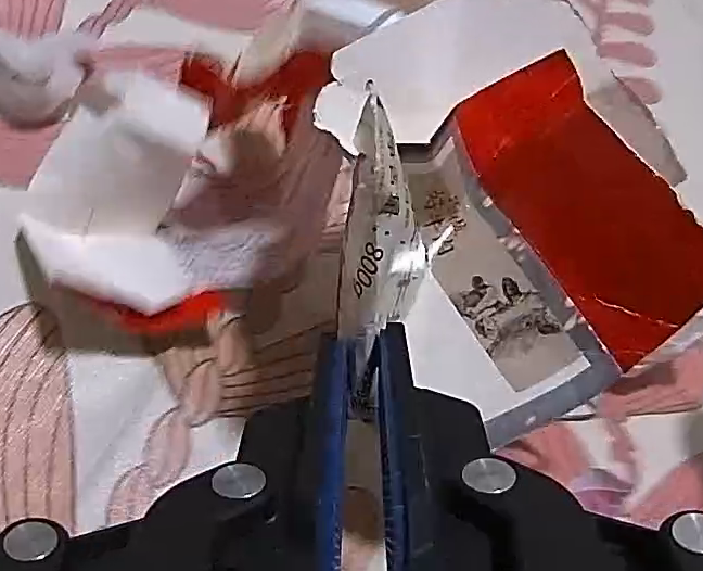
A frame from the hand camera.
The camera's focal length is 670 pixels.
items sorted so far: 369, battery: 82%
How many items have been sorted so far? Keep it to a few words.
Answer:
369 items
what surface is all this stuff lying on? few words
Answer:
Pink and white patterned fabric
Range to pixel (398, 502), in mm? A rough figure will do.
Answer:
82 mm, roughly.
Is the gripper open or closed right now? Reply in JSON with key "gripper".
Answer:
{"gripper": "closed"}
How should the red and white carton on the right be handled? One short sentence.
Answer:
Grip it lightly so the thin card doesn't get crushed.
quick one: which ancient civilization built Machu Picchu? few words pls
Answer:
The Inca
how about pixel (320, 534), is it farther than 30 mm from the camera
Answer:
yes
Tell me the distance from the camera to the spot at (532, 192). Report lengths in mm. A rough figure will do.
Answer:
Its depth is about 125 mm.
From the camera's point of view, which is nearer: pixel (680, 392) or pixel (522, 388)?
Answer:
Pretty sure it's pixel (522, 388).
